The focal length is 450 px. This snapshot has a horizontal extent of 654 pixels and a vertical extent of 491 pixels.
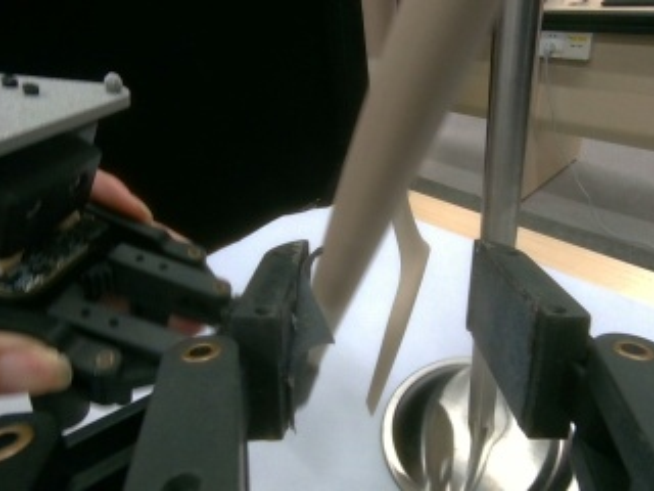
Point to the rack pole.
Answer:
(509, 134)

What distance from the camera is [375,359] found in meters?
0.40

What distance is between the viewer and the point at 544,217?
5.735 ft

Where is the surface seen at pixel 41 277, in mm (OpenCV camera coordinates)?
(-98, 11, 157)

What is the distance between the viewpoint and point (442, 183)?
6.548 feet

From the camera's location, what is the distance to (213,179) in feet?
2.65

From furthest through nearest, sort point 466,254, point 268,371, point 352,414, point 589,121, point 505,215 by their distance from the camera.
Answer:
point 589,121 → point 466,254 → point 352,414 → point 505,215 → point 268,371

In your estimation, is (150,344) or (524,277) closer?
(524,277)

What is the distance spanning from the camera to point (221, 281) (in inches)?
7.48

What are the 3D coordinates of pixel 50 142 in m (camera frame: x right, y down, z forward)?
(-0.098, -0.037, 0.162)

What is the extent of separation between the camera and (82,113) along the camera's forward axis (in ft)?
0.52

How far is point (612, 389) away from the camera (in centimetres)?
5.9

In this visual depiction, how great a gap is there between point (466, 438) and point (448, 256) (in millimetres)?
233

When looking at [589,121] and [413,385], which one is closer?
[413,385]

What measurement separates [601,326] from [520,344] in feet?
1.29

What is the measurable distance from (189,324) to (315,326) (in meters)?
0.12

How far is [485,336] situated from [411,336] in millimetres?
335

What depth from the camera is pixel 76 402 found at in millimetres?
143
